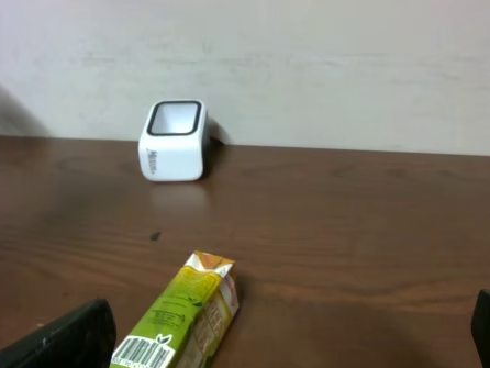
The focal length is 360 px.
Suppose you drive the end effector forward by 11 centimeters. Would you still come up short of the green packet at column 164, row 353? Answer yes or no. no
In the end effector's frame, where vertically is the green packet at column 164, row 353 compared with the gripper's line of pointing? 10.0 centimeters down
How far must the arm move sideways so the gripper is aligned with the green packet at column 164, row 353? 7.3 centimeters left
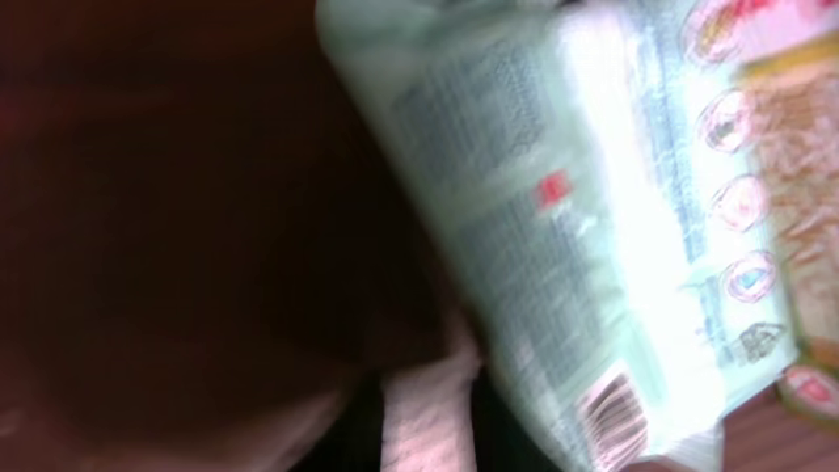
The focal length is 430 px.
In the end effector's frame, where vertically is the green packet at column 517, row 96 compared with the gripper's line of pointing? 6.1 centimeters up
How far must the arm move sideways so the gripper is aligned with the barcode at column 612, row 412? 4.2 centimeters right
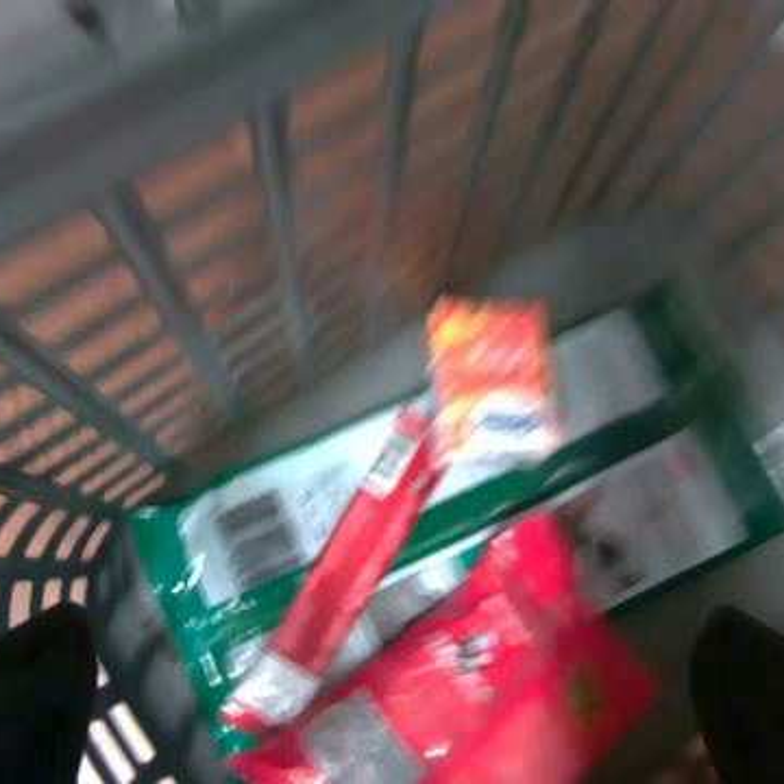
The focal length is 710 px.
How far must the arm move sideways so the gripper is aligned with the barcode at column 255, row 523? 6.1 centimeters left
